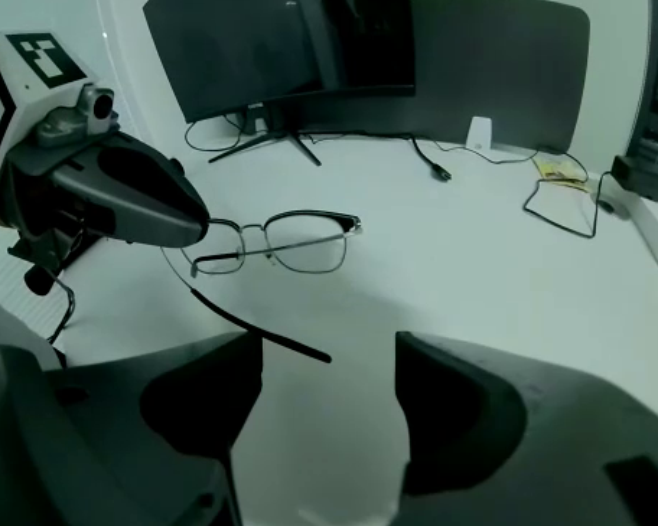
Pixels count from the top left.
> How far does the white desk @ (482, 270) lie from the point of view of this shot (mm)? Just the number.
165
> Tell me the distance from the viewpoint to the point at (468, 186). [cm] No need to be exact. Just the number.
25
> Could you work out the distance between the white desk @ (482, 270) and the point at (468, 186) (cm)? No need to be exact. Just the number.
14
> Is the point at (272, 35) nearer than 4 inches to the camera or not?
No
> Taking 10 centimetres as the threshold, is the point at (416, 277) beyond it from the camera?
Yes
